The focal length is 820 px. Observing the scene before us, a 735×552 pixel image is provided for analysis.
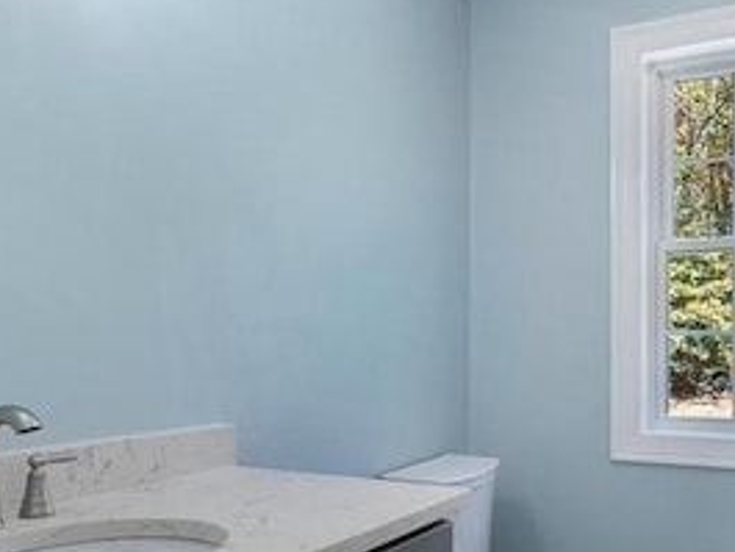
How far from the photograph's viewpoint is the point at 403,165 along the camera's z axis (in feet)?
8.46

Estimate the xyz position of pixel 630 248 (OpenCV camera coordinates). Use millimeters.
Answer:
(869, -86, 2720)

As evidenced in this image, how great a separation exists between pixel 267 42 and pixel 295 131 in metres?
0.22

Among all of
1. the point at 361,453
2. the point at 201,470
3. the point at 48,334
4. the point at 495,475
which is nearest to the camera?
the point at 48,334

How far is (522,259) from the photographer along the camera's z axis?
2889 mm

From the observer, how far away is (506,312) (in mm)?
2902

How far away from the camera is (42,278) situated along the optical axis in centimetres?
139

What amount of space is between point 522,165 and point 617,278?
1.72 ft

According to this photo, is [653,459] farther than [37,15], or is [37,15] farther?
[653,459]

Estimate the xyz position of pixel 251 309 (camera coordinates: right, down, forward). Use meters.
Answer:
(-0.26, 0.08, 1.86)

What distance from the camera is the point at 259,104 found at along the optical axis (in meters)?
1.94

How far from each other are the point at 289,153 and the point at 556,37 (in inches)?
51.2

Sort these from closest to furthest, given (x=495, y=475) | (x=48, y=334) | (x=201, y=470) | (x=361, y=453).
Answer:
(x=48, y=334) → (x=201, y=470) → (x=361, y=453) → (x=495, y=475)

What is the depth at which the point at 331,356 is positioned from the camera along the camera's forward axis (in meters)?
2.15

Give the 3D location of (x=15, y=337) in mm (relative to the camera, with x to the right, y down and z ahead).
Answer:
(-571, 102, 1330)

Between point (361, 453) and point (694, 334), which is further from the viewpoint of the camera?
point (694, 334)

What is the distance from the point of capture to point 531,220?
2.88 m

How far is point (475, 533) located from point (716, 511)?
775 millimetres

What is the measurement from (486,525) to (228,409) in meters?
1.11

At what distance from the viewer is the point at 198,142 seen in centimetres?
175

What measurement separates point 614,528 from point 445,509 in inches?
60.8

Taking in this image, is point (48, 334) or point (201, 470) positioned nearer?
point (48, 334)

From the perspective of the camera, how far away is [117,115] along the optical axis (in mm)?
1551
